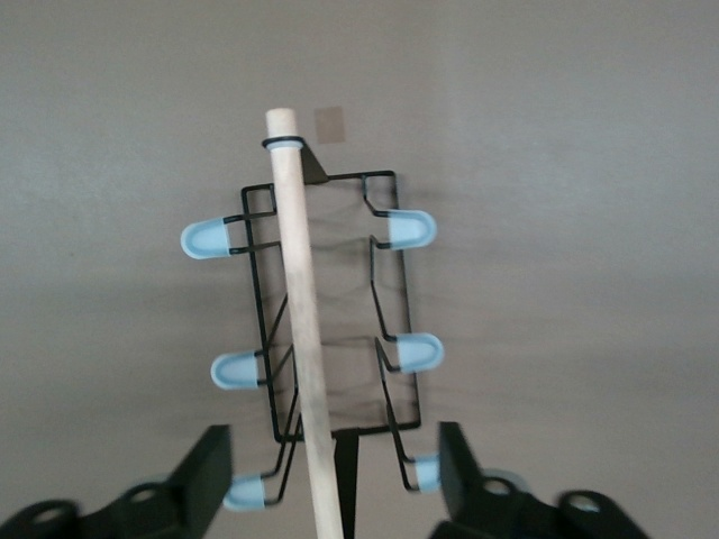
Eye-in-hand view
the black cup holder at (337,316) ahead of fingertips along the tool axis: 22.2 cm
